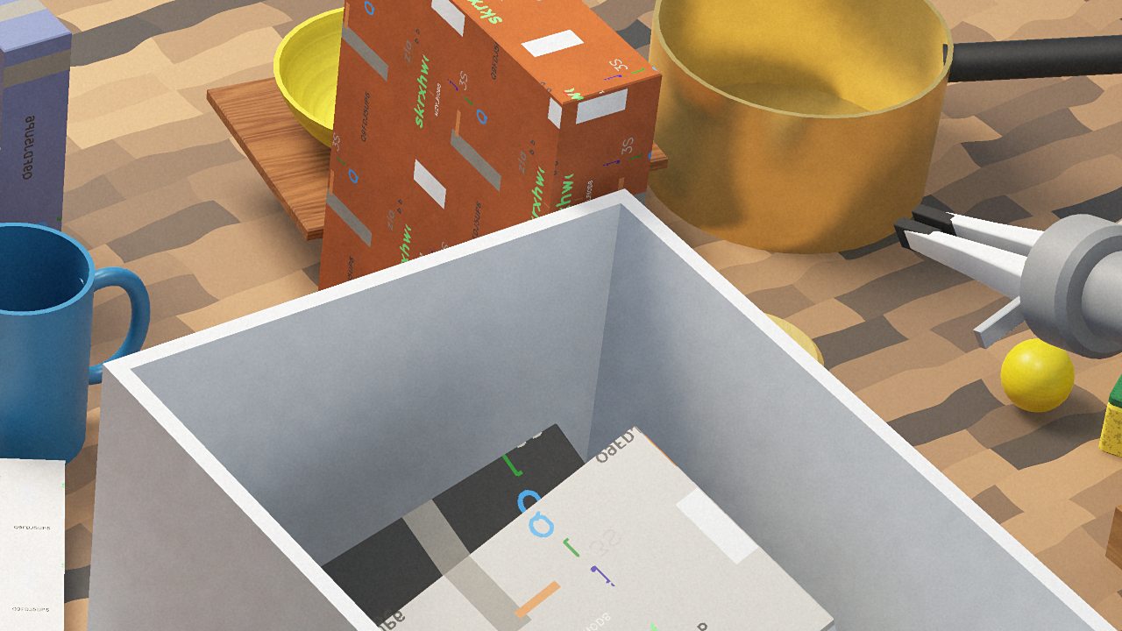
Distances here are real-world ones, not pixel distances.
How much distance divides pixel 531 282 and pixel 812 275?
38.1 centimetres

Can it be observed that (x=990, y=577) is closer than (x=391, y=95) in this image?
Yes

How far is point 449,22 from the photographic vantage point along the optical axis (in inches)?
100.81

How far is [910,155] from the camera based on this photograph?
287.4cm

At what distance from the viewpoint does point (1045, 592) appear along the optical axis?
2.324 metres

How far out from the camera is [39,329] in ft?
8.526

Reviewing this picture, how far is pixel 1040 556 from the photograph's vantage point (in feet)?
8.824

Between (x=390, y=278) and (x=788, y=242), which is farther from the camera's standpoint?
(x=788, y=242)

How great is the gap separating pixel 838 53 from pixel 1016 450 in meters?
0.331

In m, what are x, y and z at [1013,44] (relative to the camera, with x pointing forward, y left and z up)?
(2.890, -0.254, 0.152)

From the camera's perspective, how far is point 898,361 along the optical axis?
281.1 cm

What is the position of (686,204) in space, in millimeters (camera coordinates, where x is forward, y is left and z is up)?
(2889, -71, 62)

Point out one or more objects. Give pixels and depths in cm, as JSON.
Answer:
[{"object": "pot", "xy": [819, 70], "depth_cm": 299.8}]

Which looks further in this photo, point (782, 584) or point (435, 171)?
point (435, 171)

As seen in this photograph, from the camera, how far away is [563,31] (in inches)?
99.95

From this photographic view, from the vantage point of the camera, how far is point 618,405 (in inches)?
101.63

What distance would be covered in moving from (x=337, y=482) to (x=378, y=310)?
102 millimetres

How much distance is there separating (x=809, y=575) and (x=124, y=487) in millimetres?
336
